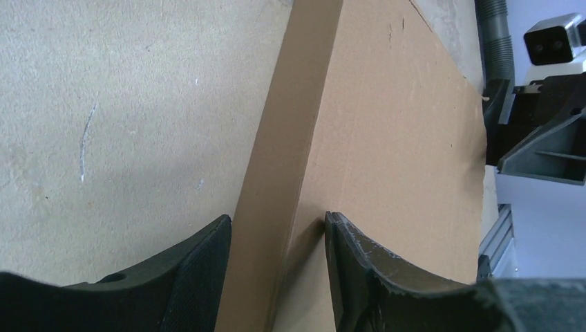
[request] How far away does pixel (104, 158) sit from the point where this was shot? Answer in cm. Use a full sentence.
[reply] Pixel (104, 158) lies at roughly 13.9 centimetres from the camera.
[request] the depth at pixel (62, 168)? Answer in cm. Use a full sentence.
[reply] Pixel (62, 168) is at a depth of 12.8 centimetres.
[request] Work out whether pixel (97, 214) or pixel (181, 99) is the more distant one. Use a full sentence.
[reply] Of pixel (97, 214) and pixel (181, 99), the camera is farther from pixel (181, 99).
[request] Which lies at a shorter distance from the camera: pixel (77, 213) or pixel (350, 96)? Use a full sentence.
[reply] For pixel (77, 213) versus pixel (350, 96), closer to the camera is pixel (77, 213).
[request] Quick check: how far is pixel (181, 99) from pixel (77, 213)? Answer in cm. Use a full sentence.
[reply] The distance from pixel (181, 99) to pixel (77, 213) is 7.5 centimetres.
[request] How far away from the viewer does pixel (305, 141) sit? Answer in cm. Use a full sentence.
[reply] Along the camera's viewing axis, pixel (305, 141) is 15.5 centimetres out.
